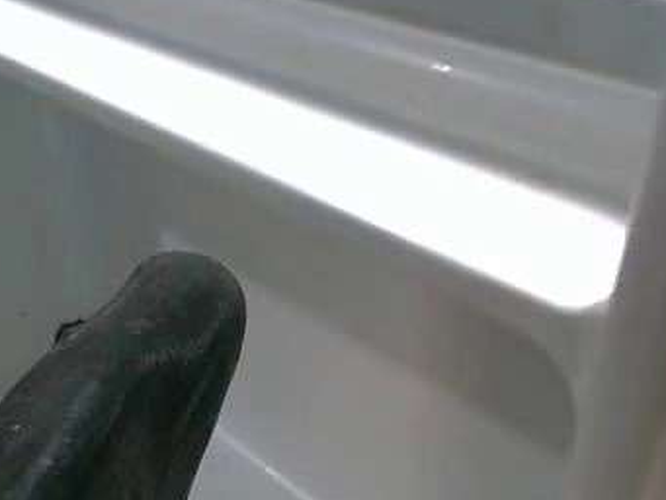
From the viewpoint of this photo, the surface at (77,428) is 6 cm away.
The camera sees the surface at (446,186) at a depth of 14 cm.
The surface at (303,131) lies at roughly 17 cm from the camera.
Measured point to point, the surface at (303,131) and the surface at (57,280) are 28 cm apart.
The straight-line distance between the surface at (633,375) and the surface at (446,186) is 5 cm.
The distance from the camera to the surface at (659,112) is 9 cm.
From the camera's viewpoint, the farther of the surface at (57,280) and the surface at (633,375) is the surface at (57,280).
